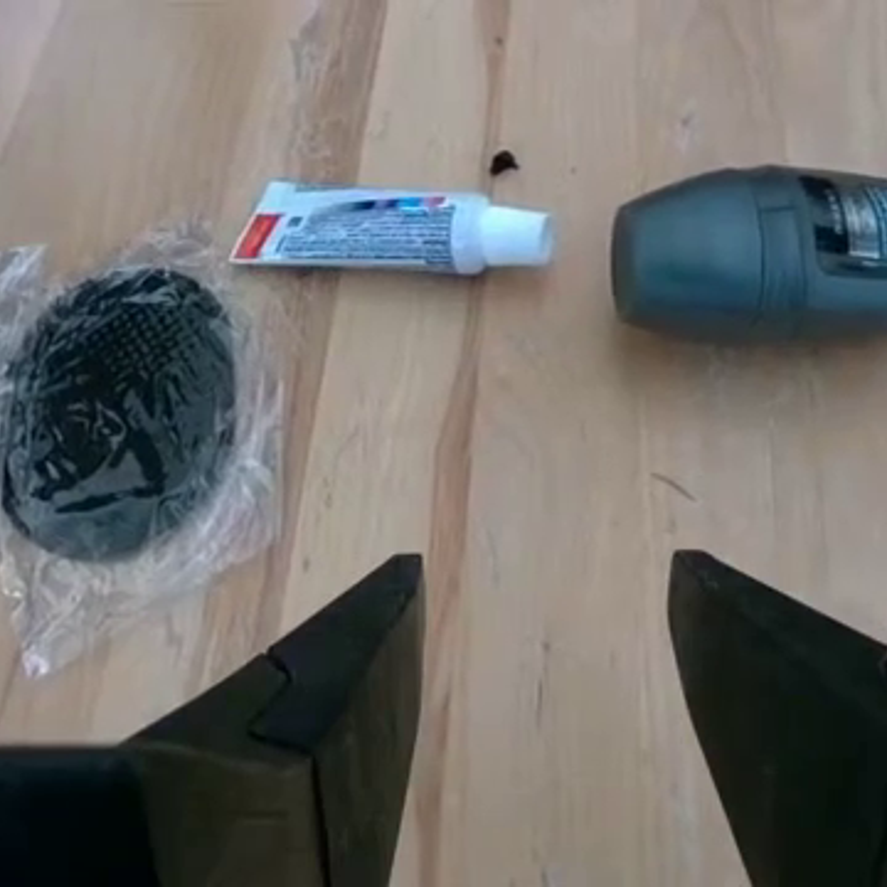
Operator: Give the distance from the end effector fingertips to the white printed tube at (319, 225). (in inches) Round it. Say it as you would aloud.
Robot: seven inches
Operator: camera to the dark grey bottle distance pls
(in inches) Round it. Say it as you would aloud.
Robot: eight inches
